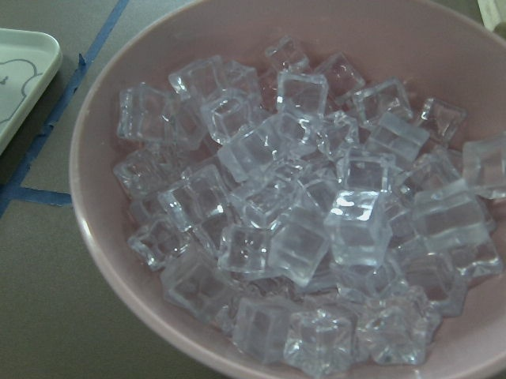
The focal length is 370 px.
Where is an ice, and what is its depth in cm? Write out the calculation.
Location: (484, 155)
Endpoints: (484, 139), (484, 197)
Size in pixels = 197 - 139 = 58 px
True size ≈ 2.7 cm
Distance from the camera = focal length × true size / size in pixels = 370 × 2.7 / 58 = 17.2 cm
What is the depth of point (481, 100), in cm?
19.0
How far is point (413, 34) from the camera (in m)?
0.200
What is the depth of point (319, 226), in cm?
16.4
